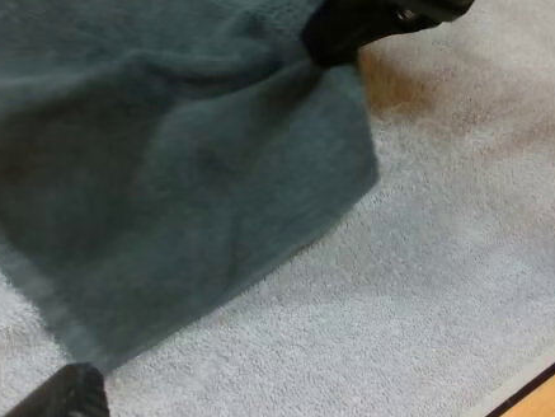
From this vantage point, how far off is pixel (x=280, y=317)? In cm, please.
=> 40.0cm
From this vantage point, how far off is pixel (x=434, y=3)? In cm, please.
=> 39.3cm
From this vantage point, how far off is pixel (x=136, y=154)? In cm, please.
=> 42.4cm
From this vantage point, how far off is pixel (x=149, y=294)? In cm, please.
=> 38.5cm
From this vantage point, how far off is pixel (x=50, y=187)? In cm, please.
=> 40.0cm
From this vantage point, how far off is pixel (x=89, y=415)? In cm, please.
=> 9.5cm
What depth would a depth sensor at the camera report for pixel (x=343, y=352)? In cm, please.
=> 39.9cm
